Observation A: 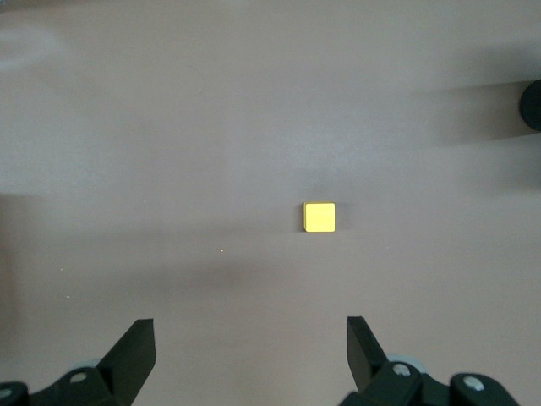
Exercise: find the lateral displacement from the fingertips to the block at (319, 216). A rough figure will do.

96 mm right.

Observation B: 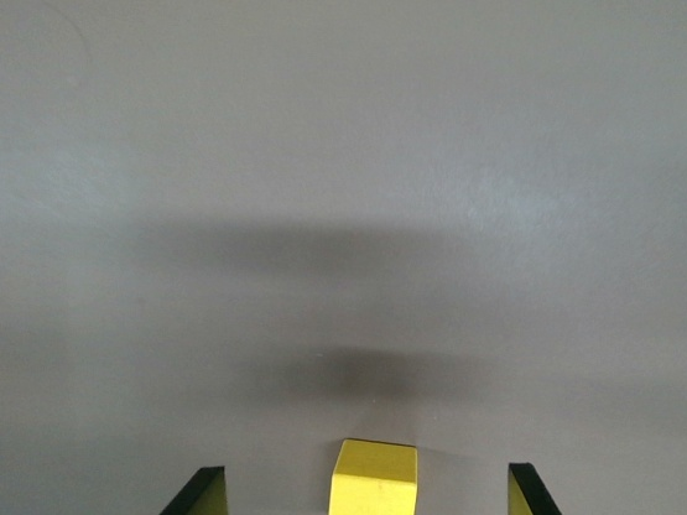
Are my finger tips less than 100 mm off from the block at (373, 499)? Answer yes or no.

No.

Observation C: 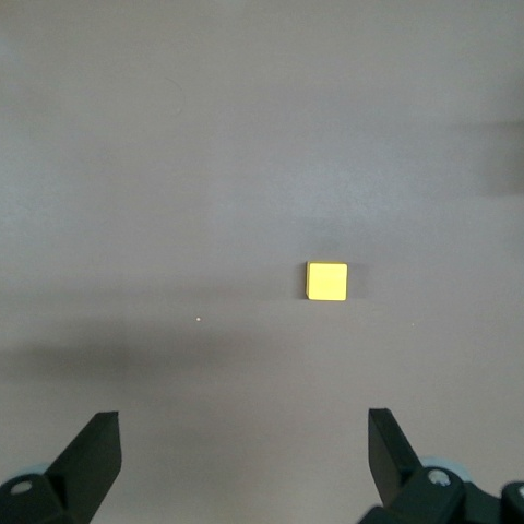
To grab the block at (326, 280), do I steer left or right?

Right.

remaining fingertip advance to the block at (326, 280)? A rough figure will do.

Around 397 mm.

